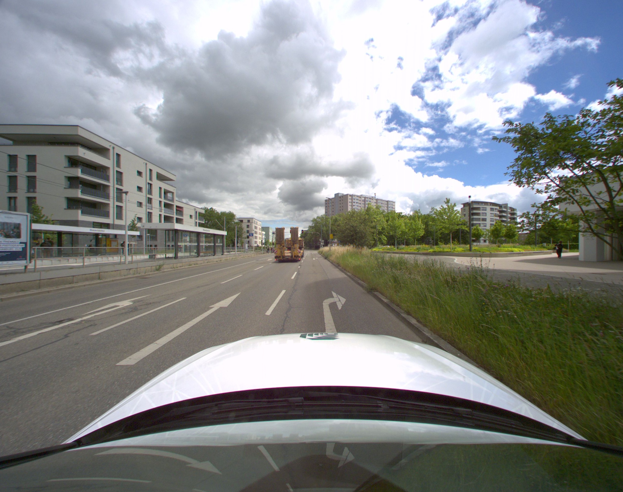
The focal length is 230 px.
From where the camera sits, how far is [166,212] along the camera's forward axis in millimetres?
52143

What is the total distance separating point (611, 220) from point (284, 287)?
25.7 ft

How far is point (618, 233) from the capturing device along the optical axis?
331 centimetres

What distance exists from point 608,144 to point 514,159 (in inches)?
39.3

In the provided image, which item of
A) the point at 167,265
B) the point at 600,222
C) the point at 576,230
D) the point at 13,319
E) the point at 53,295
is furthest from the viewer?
the point at 167,265

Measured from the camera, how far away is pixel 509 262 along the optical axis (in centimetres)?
1641

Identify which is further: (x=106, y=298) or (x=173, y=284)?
(x=173, y=284)

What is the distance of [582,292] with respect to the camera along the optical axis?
401cm

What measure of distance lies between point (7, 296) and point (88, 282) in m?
2.90

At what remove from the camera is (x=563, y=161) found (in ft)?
10.6

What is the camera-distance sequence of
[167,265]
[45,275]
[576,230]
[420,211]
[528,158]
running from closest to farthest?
1. [576,230]
2. [528,158]
3. [45,275]
4. [167,265]
5. [420,211]

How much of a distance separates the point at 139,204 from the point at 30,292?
44177 millimetres

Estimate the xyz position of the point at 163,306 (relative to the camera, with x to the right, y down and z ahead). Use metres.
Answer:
(-4.02, 1.63, 6.17)

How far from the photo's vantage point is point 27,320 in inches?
209

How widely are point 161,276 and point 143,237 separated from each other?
1567 inches

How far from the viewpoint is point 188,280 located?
11.6 metres

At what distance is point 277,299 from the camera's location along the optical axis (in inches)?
264

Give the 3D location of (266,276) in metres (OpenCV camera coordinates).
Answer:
(-2.62, 1.66, 12.35)

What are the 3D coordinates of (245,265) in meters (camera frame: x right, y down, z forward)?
(-6.29, 1.85, 20.79)

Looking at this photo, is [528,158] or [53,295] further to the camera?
[53,295]

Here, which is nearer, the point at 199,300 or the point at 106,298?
the point at 199,300

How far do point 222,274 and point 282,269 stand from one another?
4.09m

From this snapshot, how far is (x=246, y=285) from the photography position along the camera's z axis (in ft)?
31.3
